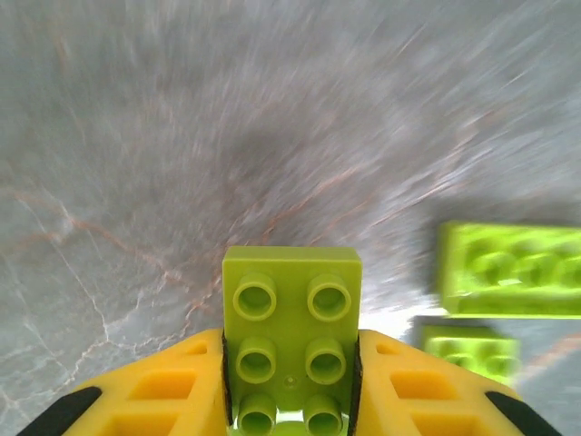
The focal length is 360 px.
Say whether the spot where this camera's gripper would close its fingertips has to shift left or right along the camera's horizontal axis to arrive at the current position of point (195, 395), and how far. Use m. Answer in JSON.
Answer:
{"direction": "left", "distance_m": 0.017}

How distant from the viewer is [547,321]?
0.453 ft

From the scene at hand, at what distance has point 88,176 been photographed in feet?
0.38

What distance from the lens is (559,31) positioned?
0.12m

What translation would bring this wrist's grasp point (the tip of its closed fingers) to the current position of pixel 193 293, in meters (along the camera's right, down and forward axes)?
(-0.033, -0.008, 0.031)

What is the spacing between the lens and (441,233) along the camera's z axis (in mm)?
129

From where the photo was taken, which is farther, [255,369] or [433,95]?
[433,95]

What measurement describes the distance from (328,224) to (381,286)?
0.03m

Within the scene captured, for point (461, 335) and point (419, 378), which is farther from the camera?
point (461, 335)

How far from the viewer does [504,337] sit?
130 millimetres

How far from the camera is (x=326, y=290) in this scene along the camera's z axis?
0.268 ft

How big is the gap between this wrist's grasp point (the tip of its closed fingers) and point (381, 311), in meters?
0.05

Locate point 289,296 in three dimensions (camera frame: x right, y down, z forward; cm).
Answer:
(0.1, 1.8, 8.2)

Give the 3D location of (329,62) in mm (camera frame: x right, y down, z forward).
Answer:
(14, -52, 117)

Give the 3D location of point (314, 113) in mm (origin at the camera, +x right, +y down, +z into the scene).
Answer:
(10, -35, 119)

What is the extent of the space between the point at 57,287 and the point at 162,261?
1.45 inches

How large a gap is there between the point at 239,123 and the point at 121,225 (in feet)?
0.17

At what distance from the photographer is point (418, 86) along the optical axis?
0.12m

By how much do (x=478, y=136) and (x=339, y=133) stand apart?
50 millimetres

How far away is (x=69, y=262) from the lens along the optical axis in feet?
0.39

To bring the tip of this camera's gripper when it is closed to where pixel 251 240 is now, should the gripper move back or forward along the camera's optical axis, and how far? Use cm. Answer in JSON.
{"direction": "forward", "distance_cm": 3.0}

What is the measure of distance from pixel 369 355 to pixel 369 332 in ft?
0.04

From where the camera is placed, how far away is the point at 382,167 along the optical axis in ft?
0.41

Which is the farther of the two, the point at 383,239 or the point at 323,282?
the point at 383,239

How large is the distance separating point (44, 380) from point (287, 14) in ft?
0.49
